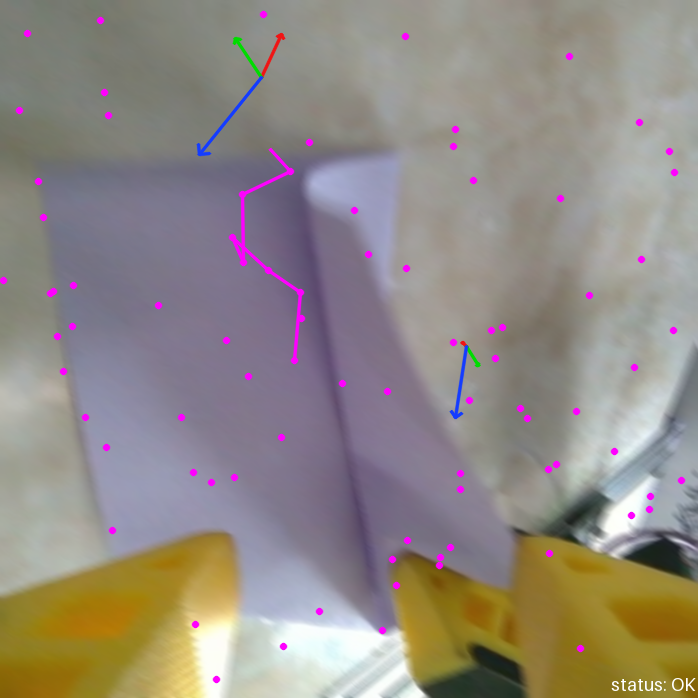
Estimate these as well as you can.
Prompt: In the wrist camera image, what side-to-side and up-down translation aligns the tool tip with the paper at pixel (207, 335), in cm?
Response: To face the paper at pixel (207, 335) head-on, the hand should translate 4.1 cm to the left and 1.4 cm up.

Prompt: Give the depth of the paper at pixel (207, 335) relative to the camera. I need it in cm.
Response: Measured from the camera, the paper at pixel (207, 335) is 14.1 cm away.

